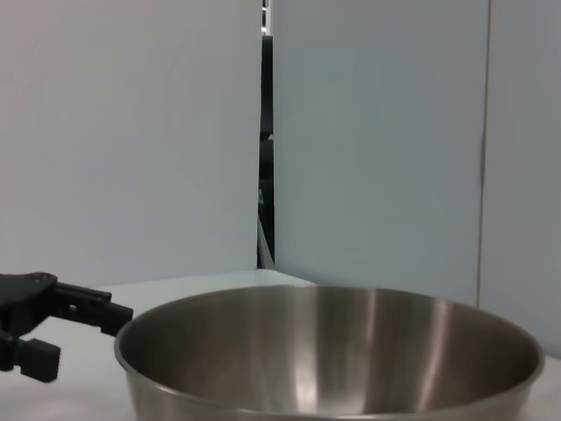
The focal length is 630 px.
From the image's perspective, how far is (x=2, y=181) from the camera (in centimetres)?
76.9

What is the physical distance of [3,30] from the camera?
74.8cm

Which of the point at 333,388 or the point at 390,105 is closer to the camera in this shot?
the point at 333,388

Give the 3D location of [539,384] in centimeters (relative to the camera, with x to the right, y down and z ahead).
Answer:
(21.5, 14.4, 52.7)

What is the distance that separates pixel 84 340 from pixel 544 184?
0.465m

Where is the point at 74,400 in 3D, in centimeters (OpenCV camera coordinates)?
(-15.3, 14.1, 47.0)

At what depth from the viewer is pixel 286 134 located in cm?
96.1

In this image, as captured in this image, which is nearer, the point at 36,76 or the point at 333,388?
the point at 333,388

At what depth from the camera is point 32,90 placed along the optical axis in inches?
30.51

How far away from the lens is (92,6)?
2.631 ft

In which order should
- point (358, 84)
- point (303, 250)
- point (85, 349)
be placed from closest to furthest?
point (85, 349) < point (358, 84) < point (303, 250)

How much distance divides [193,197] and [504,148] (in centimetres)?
45.3

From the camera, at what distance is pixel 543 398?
493 millimetres

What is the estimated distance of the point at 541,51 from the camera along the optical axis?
0.591 metres

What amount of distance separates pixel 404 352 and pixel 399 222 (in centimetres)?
37.0

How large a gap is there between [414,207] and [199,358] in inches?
16.01

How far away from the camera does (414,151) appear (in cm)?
73.7

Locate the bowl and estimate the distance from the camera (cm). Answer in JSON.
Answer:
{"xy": [335, 361], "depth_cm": 43.3}
